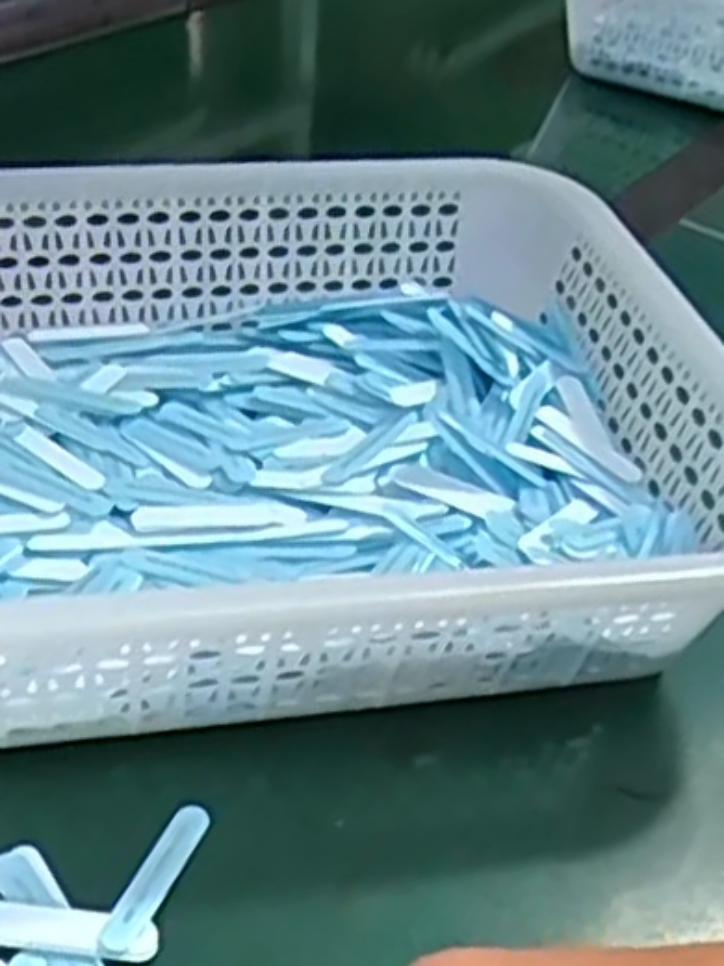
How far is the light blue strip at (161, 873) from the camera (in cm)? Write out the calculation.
Endpoints: (200, 805), (108, 958)
True size ≈ 4.9 cm
Apparent size = √((200 − 108)² + (958 − 805)²) = 179 px
Focal length ≈ 1160 px
Distance = focal length × true size ÷ apparent size = 1160 × 4.9 ÷ 179 = 31.8 cm
